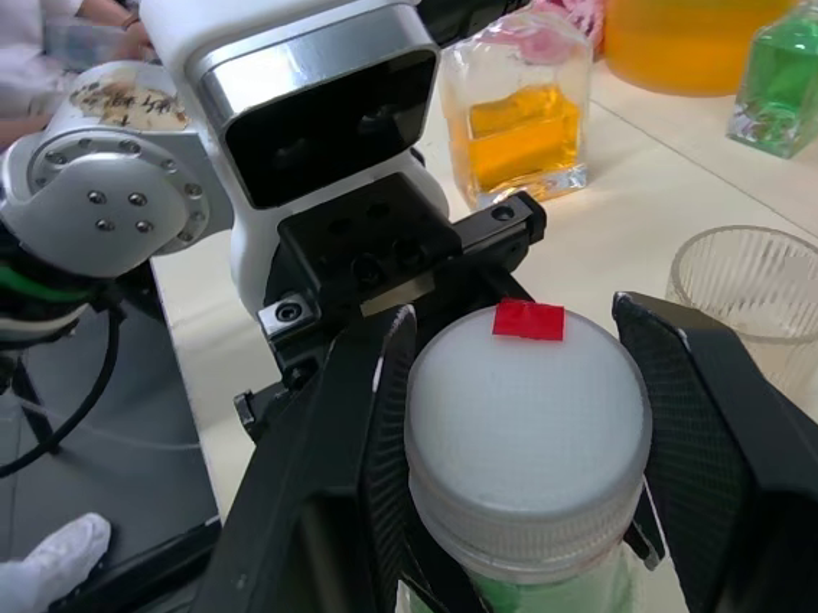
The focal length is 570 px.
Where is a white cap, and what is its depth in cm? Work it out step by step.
Location: (527, 431)
Edge pixels: (519, 582), (533, 340)
Size in the image = sqrt((533 - 519)^2 + (582 - 340)^2) = 242 px
Physical size ≈ 3.6 cm
Distance = focal length * physical size / size in the image = 570 * 3.6 / 242 = 8.5 cm
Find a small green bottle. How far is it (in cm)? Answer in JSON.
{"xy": [801, 55], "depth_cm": 39.6}
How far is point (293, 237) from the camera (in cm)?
12.8
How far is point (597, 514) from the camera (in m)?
0.076
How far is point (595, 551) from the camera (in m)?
0.083
